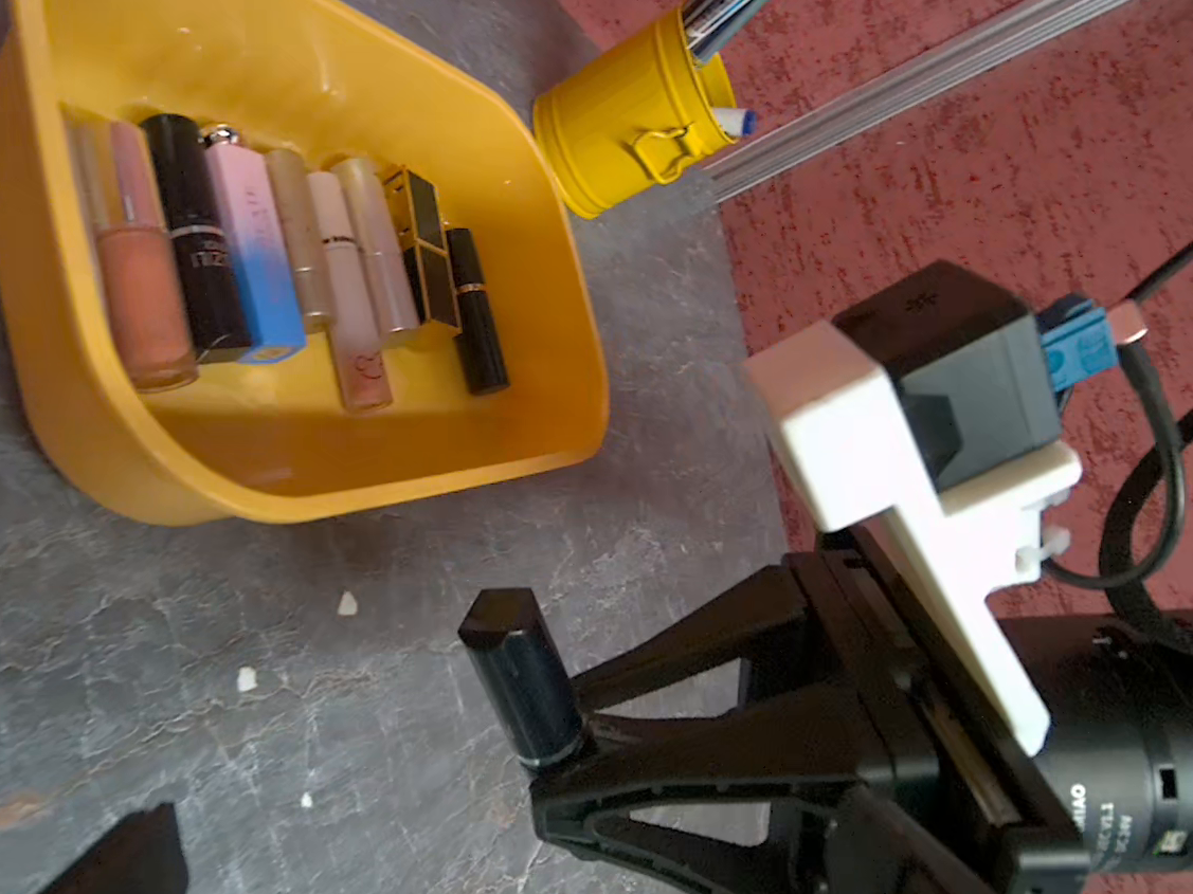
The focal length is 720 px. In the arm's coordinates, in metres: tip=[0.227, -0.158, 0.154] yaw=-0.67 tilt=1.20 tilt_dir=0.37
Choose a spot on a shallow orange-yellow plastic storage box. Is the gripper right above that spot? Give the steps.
Shallow orange-yellow plastic storage box: pixel (159, 21)
Going straight down, the gripper lands at: (32, 831)
Error right in the picture ≈ -0.035 m (measured in the arm's xy plane; from this camera angle, the point appears right of the landing spot)
Error up in the picture ≈ 0.212 m
Picture right, in the arm's axes = (cos(yaw), sin(yaw)) = (cos(-0.67), sin(-0.67)) = (0.784, -0.621)
Picture up, in the arm's axes = (-sin(yaw), cos(yaw)) = (0.621, 0.784)
Move = error right * picture right + error up * picture up = -0.035 * (0.784, -0.621) + 0.212 * (0.621, 0.784) = (0.104, 0.188) m
Goal = tip + move = (0.227, -0.158) + (0.104, 0.188) = (0.331, 0.030) m
Distance to move = sqrt(0.104^2 + 0.188^2) = 0.215 m
Lined up (within 0.02 m)? 0.215 >= 0.02, so no
